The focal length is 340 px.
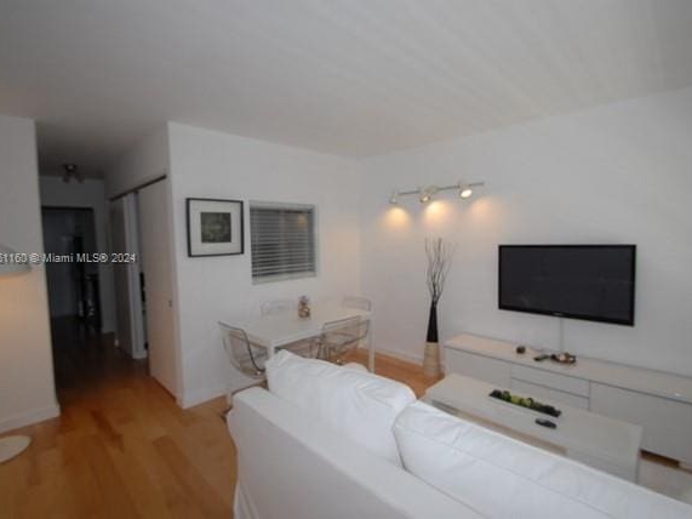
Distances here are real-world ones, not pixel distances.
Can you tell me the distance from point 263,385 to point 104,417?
1334 mm

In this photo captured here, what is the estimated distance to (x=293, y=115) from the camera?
285 centimetres

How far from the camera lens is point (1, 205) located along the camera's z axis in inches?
109

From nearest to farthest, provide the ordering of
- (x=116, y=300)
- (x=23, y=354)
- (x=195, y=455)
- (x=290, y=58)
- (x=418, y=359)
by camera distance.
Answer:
1. (x=290, y=58)
2. (x=195, y=455)
3. (x=23, y=354)
4. (x=418, y=359)
5. (x=116, y=300)

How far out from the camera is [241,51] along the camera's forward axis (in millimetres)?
1856

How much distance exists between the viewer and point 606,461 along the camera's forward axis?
167 cm

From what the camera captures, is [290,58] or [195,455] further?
[195,455]

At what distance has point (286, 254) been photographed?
4010mm

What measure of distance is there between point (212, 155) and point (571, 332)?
3562mm

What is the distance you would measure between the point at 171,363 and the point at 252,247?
134 centimetres

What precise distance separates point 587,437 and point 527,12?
216 cm

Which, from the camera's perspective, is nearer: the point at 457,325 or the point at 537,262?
the point at 537,262

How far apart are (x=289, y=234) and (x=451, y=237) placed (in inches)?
72.0

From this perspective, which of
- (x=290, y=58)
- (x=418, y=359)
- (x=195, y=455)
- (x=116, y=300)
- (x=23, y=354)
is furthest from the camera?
(x=116, y=300)

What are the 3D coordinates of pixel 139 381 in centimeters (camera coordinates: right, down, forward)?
(-219, 130, 375)

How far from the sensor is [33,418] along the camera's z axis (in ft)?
9.67

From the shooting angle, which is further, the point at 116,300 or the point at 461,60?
the point at 116,300

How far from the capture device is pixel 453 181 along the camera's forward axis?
362 centimetres

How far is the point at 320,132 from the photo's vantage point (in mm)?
3333

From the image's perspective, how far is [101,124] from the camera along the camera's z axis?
299 cm

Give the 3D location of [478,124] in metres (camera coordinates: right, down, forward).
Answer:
(1.22, -1.24, 3.13)

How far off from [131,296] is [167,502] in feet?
9.96

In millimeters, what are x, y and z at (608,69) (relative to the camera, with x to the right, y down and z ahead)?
(1633, -1176, 2086)
